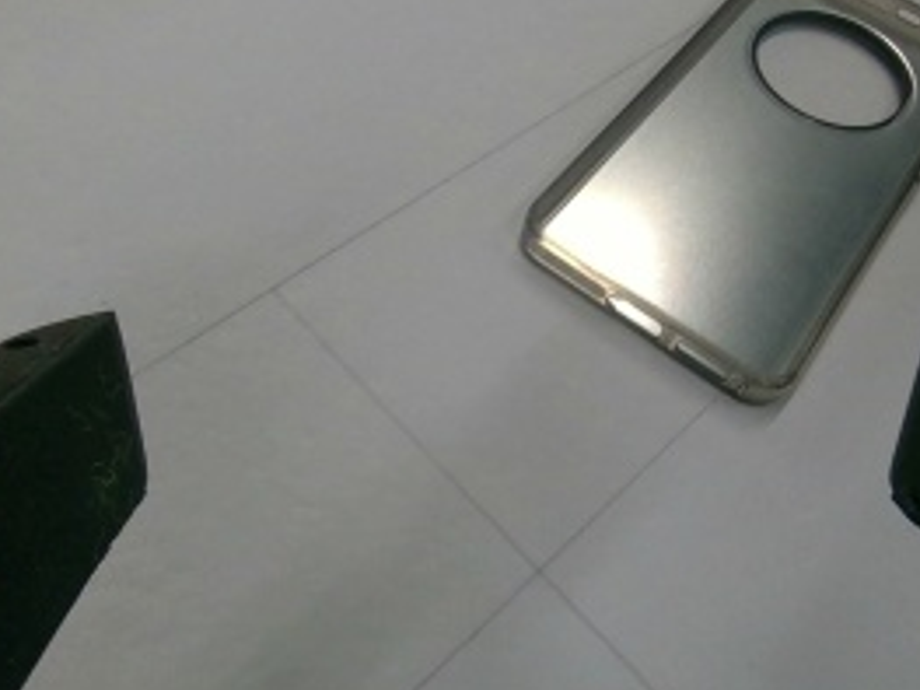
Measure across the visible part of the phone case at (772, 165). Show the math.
True size: about 8.3 cm
Edges: (645, 88), (884, 234)
Size in the image = sqrt((884 - 645)^2 + (234 - 88)^2) = 280 px
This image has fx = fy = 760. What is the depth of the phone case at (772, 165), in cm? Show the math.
Distance from the camera = focal length * true size / size in the image = 760 * 8.3 / 280 = 22.5 cm
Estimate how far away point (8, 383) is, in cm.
7.0
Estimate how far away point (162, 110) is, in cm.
20.9
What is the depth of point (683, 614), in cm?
16.3
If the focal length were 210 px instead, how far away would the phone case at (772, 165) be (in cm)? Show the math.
Distance from the camera = focal length * true size / size in the image = 210 * 8.3 / 280 = 6.2 cm
